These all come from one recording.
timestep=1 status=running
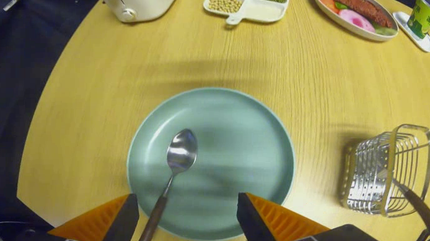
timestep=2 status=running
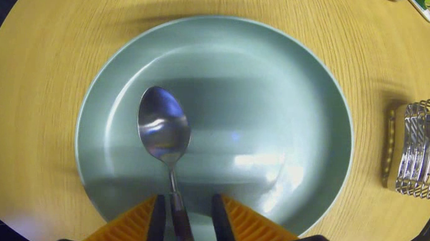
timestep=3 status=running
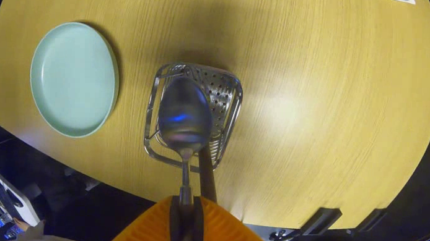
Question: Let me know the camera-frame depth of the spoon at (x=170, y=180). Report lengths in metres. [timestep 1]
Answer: 0.235 m

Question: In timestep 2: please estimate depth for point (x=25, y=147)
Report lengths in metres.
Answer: 0.151 m

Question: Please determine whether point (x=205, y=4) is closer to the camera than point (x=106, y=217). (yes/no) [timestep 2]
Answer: No

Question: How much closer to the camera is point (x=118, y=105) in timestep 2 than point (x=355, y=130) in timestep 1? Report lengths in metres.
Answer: 0.081 m

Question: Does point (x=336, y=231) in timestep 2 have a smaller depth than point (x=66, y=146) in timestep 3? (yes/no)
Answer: Yes

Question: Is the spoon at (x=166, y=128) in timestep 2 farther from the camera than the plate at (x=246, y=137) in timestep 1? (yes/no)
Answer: No

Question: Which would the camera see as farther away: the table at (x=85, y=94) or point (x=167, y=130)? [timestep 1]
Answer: The table at (x=85, y=94)

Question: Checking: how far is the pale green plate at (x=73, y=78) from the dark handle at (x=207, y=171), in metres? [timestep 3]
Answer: 0.281 m

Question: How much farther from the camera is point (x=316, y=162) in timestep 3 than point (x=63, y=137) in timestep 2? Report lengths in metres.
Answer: 0.110 m

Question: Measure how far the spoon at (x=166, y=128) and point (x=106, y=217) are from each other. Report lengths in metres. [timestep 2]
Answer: 0.092 m

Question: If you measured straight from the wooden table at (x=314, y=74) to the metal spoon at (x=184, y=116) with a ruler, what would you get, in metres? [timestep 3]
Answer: 0.189 m

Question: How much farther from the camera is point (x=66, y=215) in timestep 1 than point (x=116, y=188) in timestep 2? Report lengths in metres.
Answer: 0.104 m

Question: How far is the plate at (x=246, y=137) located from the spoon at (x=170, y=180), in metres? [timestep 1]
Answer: 0.110 m

